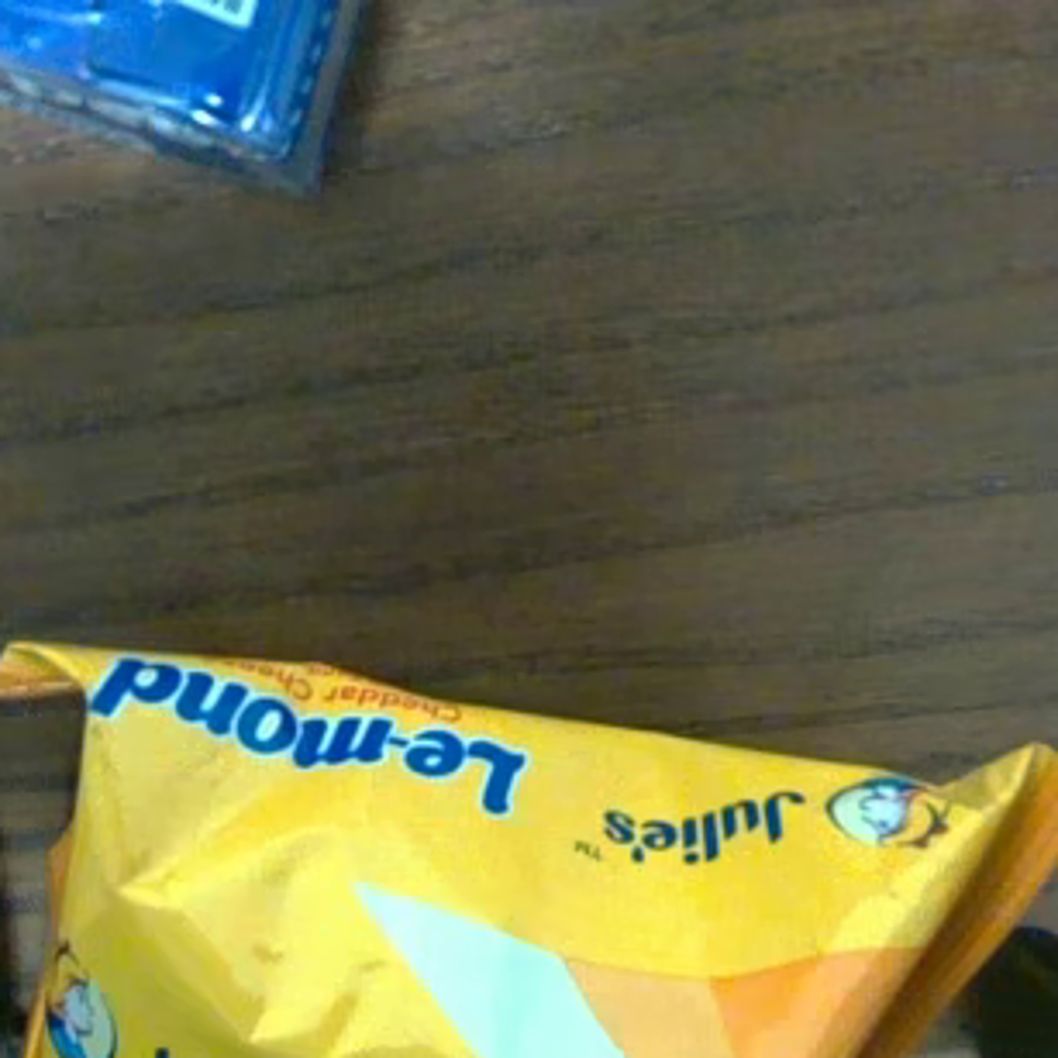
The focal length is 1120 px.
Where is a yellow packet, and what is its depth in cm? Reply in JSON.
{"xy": [504, 970], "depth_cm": 6.7}
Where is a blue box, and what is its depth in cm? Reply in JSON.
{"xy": [198, 80], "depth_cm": 6.7}
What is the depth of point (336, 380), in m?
0.091
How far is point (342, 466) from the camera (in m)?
0.092
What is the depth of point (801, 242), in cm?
8.8
